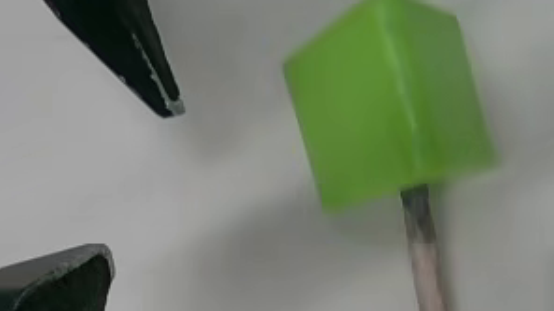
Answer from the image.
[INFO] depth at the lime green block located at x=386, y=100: 12 cm
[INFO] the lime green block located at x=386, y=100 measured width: 3 cm
